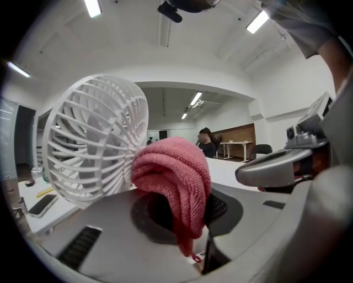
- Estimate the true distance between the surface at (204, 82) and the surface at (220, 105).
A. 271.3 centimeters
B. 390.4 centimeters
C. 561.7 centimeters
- A. 271.3 centimeters
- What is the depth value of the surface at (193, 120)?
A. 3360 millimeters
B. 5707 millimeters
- B. 5707 millimeters
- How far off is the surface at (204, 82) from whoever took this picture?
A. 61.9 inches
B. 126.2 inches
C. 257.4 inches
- A. 61.9 inches
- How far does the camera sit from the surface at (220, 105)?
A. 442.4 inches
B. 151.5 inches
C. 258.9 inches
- B. 151.5 inches
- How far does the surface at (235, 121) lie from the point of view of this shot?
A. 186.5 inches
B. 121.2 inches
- B. 121.2 inches
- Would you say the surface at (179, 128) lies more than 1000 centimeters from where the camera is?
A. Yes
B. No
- B. No
